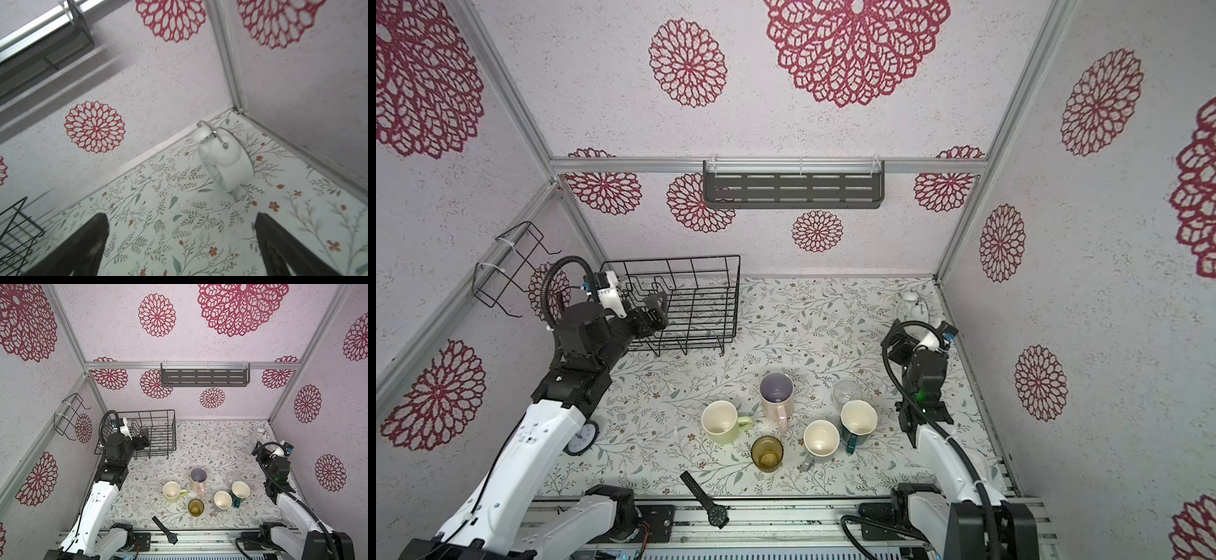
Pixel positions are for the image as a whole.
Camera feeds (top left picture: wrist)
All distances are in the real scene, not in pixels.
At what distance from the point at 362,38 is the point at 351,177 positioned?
233 millimetres

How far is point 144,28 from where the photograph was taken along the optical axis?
1.323 feet

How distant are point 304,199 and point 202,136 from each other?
19.6 centimetres

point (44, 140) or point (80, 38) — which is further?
point (44, 140)

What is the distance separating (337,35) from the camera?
0.215 m

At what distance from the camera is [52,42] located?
271mm

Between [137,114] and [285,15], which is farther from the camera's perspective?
[137,114]

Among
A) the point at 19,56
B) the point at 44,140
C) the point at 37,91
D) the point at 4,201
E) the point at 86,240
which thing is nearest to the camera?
the point at 86,240

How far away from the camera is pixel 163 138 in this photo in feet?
1.885

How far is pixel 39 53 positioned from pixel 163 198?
0.373 metres

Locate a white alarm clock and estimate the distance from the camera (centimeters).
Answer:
(226, 162), 24.7 centimeters

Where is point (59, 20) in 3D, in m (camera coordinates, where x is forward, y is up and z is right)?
(0.326, 0.240, -0.271)

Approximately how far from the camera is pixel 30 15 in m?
0.331

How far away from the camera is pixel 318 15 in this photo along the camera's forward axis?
0.223 metres

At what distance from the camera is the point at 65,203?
57.0cm

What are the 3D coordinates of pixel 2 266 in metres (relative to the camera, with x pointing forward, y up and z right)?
(0.474, -0.367, -0.554)

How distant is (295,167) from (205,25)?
415 mm

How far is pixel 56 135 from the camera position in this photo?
0.468 metres
